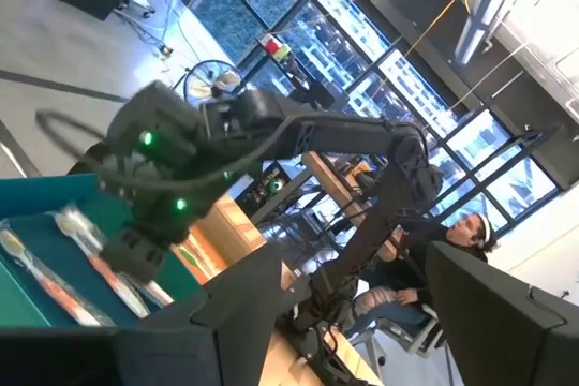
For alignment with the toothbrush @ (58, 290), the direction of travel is left.
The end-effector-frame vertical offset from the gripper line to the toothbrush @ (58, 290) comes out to 17 centimetres down.
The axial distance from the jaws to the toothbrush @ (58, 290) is 23 centimetres.
